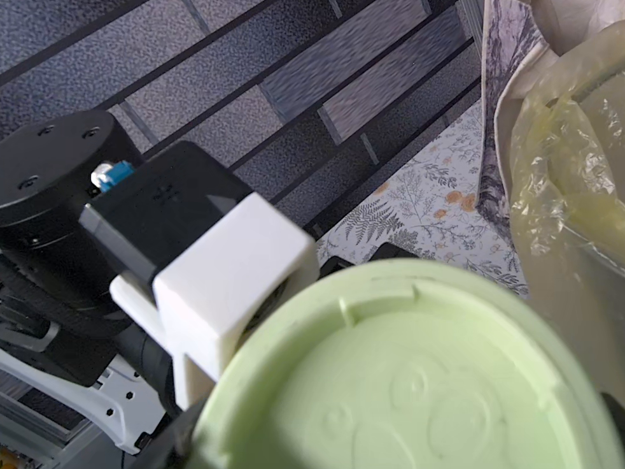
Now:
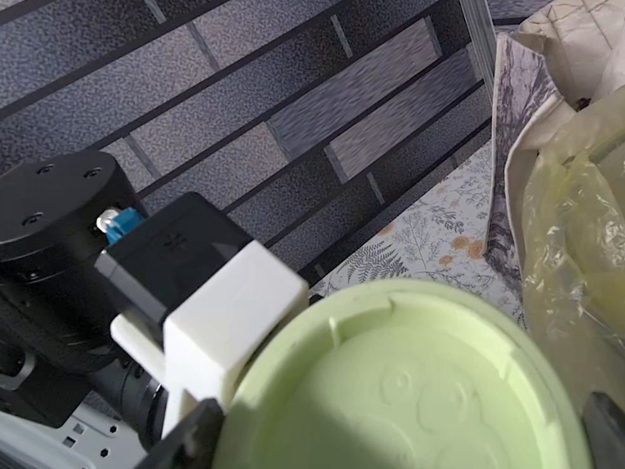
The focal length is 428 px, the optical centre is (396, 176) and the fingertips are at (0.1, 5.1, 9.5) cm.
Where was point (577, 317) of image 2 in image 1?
[557, 232]
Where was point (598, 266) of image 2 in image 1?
[578, 190]
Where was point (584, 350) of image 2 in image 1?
[563, 260]
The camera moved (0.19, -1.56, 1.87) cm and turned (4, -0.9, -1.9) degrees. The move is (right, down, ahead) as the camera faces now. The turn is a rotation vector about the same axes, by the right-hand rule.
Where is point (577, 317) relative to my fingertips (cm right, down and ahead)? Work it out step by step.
In image 1: (557, 232)
Lens distortion: small, but non-square pixels can throw off triangulation
Depth by eye: about 19.7 cm
Right of the camera: about 8.3 cm
Down from the camera: about 6.1 cm
Offset = (right, down, depth) - fingertips = (8.3, 6.1, 19.7) - (0.1, 5.1, 9.5) = (8.2, 1.0, 10.2) cm
If I closed now, would that point be between the fingertips? no
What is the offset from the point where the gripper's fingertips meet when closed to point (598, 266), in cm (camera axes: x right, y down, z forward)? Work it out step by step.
In image 1: (578, 190)
Lens distortion: small, but non-square pixels can throw off triangulation
Depth by eye: about 24.3 cm
Right of the camera: about 11.4 cm
Down from the camera: about 4.8 cm
Offset = (right, down, depth) - fingertips = (11.4, 4.8, 24.3) - (0.1, 5.1, 9.5) = (11.3, -0.3, 14.8) cm
If I closed now, would that point be between the fingertips? no
